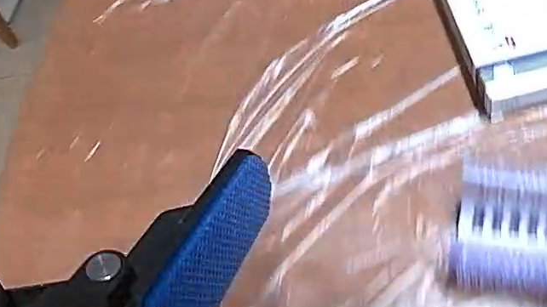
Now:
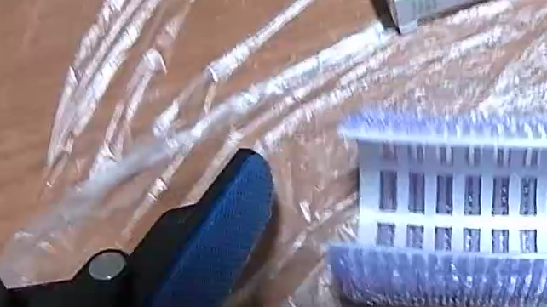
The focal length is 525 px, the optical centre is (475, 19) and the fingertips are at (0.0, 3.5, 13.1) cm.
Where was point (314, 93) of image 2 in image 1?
[430, 153]
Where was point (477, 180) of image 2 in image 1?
[536, 215]
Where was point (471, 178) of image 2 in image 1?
[533, 214]
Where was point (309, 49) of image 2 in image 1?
[427, 124]
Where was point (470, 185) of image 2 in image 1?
[532, 218]
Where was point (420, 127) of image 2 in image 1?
[504, 177]
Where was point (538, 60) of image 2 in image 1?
out of view
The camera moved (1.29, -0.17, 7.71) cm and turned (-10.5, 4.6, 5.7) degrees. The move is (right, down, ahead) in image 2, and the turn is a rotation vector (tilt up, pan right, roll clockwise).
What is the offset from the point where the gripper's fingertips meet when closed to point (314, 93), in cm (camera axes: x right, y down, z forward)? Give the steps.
Match in image 1: (430, 153)
Lens distortion: small
Without the rotation = (430, 153) rotated by (10.5, -4.6, -5.7) degrees = (398, 61)
Parallax in x = 398 - 314 = 84 px
Pixels from centre = 398 - 475 = -77 px
Depth = (focal length * move right - pixels from centre * move ahead) / parallax = (525 * 1.29 - (-77) * 7.71) / 84 = (677.25 - (-593.67)) / 84 = 1270.92 / 84 = 15.1 cm
Right of the camera ≈ -4.8 cm
Down from the camera ≈ 2.2 cm
Offset = (right, down, depth) - fingertips = (-4.8, 2.2, 15.1) - (0.0, 3.5, 13.1) = (-4.8, -1.3, 2.0) cm
Is that point where the fingertips would close? no
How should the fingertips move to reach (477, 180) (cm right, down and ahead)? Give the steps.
Match in image 1: (536, 215)
Lens distortion: too large to triangulate
Depth by eye ≈ 12.5 cm
Right of the camera ≈ 0.0 cm
Down from the camera ≈ 4.0 cm
Offset = (right, down, depth) - fingertips = (0.0, 4.0, 12.5) - (0.0, 3.5, 13.1) = (0.0, 0.5, -0.6) cm
Is that point where the fingertips would close? yes
